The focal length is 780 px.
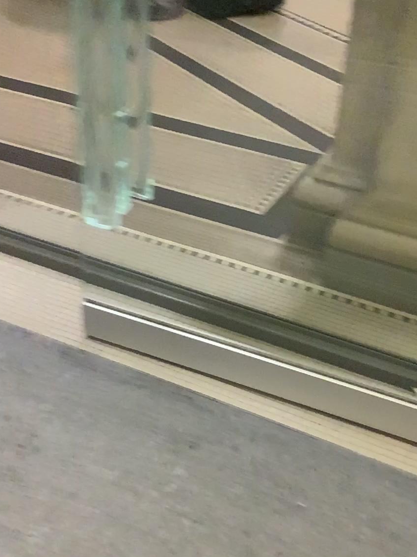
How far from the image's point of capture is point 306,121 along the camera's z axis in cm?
343

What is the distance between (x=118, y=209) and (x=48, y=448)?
62cm

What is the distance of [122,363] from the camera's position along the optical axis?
2005 millimetres

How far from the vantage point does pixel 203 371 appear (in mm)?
1950

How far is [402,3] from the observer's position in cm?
193

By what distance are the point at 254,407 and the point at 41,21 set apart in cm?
327

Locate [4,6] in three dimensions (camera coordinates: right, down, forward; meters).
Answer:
(-1.21, -1.61, 4.64)

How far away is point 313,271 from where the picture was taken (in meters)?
2.39

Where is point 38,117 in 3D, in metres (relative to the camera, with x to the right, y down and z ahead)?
(-0.73, -0.69, 3.34)

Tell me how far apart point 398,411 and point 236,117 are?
6.33ft

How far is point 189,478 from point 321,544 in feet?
1.04

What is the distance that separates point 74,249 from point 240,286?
0.53m

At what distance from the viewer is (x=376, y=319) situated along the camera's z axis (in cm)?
223

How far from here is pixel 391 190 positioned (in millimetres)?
2202

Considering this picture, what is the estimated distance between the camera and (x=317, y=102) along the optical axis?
11.7 feet

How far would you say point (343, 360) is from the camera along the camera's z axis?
2.01 meters

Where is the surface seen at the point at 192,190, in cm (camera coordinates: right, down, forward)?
(-6, -33, 290)
